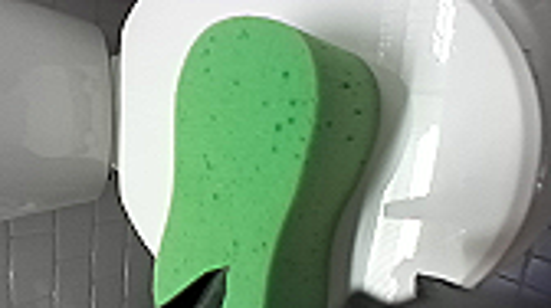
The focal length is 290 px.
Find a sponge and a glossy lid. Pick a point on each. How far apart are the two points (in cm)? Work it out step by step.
Sponge: at (247, 149), depth ≈ 15.0 cm
Glossy lid: at (460, 122), depth ≈ 14.0 cm
Gap in the image plane ≈ 10.6 cm
Depth gap = 15.0 − 14.0 = 1.0 cm
Distance = √(gap in the image plane² + depth gap²) = √(10.6² + 1.0²) = 10.6 cm
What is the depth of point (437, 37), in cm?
14.5
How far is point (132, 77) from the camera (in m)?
0.385
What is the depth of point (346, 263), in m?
0.182
